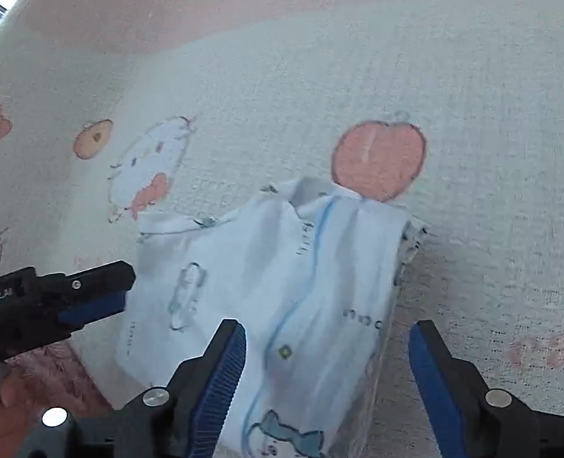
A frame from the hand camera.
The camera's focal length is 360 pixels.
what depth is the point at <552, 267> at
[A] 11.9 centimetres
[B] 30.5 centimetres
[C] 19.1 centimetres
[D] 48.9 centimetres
[A]
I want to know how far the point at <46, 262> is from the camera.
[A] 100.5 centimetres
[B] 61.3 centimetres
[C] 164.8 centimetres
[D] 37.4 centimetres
[D]
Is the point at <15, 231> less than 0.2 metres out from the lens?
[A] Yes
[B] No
[B]
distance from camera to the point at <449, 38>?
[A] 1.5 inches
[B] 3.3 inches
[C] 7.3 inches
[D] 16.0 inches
[C]
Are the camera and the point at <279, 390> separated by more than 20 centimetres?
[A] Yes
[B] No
[B]
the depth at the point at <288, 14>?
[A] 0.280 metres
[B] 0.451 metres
[A]
